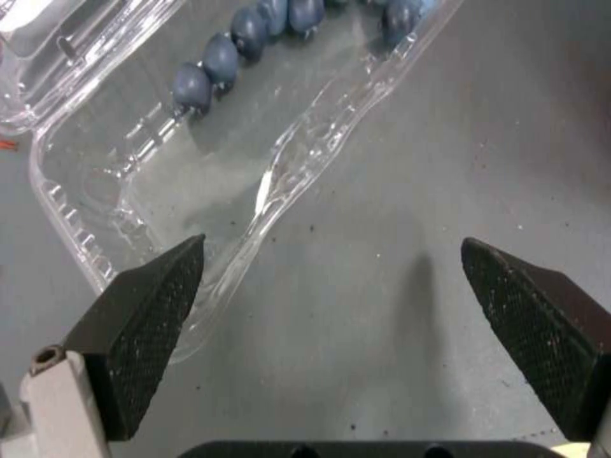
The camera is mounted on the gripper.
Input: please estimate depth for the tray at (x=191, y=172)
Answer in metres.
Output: 0.150 metres
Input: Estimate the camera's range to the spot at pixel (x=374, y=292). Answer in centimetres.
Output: 13.3 centimetres
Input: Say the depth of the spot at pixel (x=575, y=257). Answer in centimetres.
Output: 13.7 centimetres
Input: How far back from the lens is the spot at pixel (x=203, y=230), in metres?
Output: 0.141 metres
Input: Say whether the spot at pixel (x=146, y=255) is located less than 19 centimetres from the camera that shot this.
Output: yes
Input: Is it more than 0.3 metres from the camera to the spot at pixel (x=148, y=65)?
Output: no
